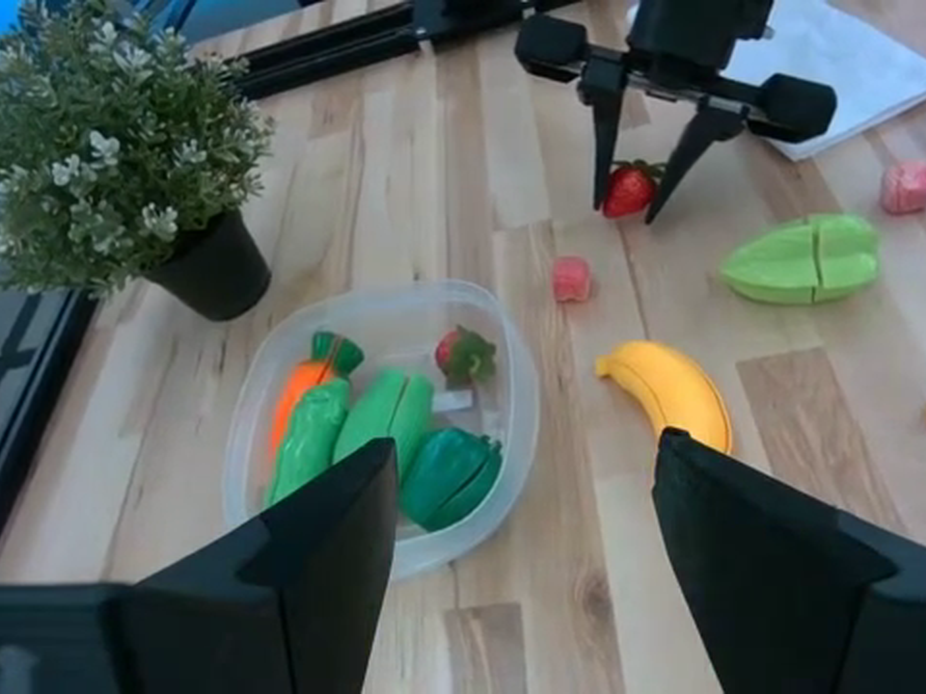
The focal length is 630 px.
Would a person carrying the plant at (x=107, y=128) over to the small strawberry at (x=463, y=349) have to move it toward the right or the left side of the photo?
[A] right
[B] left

A

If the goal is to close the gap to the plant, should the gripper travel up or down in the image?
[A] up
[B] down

A

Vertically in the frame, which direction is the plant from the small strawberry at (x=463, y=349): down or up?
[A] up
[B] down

A

